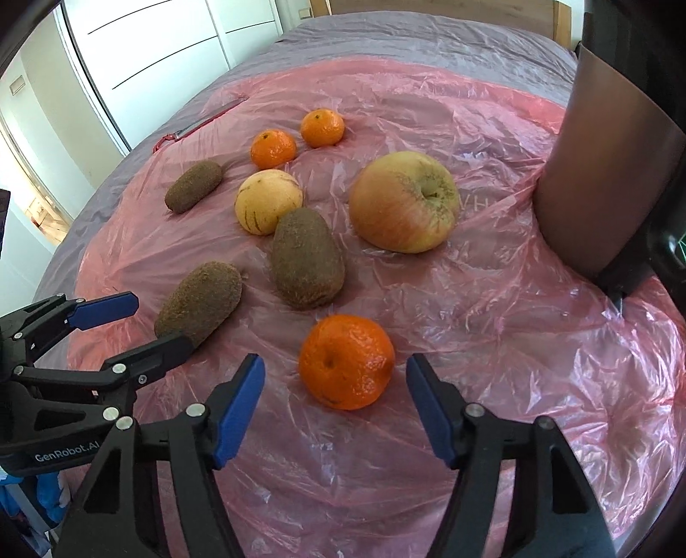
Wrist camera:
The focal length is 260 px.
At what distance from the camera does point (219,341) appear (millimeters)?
It's roughly 154 mm from the lens.

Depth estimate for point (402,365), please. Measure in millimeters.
130 mm.

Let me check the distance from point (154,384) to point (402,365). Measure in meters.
Best guess: 0.152 m.

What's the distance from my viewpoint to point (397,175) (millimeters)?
The depth is 140 mm.

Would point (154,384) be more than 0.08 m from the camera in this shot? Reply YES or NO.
YES

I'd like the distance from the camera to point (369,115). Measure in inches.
The camera is 9.0 in from point (369,115).

